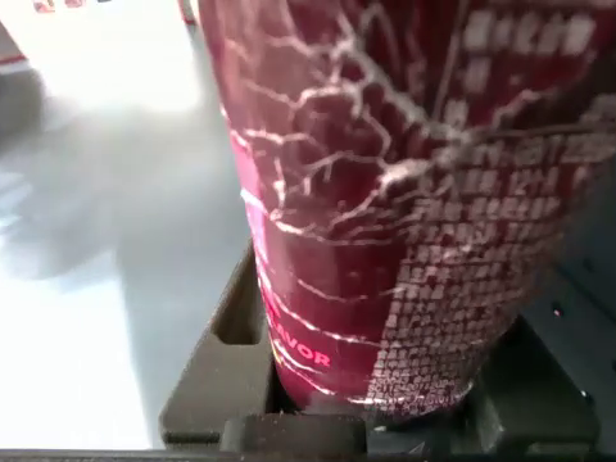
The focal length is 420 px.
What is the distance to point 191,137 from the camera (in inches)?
13.50

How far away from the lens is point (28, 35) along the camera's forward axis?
48.1 centimetres

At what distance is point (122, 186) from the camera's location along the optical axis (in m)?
0.30

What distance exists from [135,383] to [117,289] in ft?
0.20

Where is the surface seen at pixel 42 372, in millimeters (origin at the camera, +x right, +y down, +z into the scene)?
(-128, 69, 206)

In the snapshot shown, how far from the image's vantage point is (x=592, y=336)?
12.6cm

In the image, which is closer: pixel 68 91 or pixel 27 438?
pixel 27 438

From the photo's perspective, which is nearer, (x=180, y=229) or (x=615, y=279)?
(x=615, y=279)

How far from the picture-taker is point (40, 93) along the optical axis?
424 millimetres

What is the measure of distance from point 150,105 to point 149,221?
16.1 cm

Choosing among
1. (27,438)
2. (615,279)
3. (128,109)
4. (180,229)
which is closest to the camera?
(615,279)

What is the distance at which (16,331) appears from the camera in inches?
8.85

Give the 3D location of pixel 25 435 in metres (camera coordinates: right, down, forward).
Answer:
(-0.123, 0.089, 0.186)

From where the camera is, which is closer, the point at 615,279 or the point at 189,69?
the point at 615,279

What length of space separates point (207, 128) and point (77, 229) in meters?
0.13

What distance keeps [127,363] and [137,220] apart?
0.344 feet

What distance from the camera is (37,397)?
0.20 metres

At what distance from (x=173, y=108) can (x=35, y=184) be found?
12.9cm

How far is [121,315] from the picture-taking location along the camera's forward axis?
0.739ft

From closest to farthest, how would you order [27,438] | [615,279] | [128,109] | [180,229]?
[615,279]
[27,438]
[180,229]
[128,109]

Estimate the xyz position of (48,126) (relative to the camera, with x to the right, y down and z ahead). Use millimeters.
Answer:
(-229, -92, 376)

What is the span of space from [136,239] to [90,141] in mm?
139

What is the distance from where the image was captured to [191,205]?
0.930 feet
